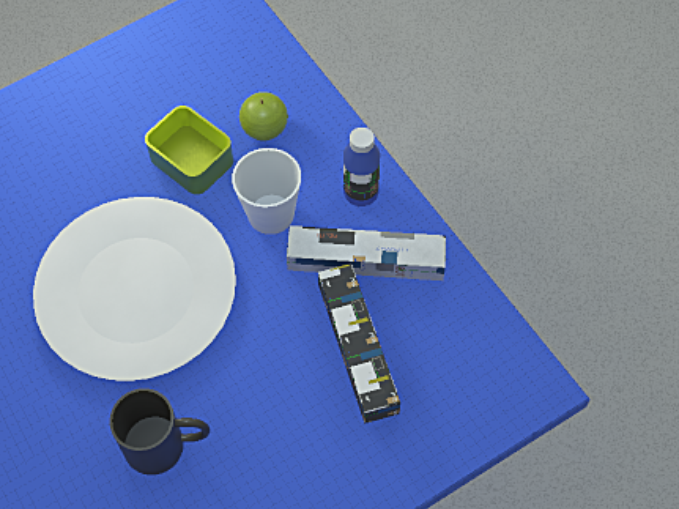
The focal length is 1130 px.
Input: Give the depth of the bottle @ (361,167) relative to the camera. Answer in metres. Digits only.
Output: 1.43
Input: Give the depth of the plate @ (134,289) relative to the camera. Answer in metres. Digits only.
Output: 1.45
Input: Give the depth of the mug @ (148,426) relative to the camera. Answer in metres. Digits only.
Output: 1.36
